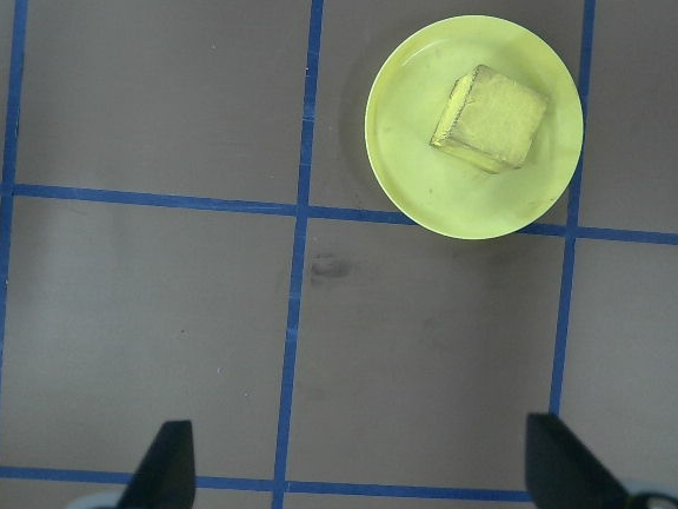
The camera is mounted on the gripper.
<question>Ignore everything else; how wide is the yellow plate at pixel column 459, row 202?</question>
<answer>About 18.2 centimeters.</answer>
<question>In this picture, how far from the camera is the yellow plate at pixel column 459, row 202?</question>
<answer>46.7 centimeters or so.</answer>
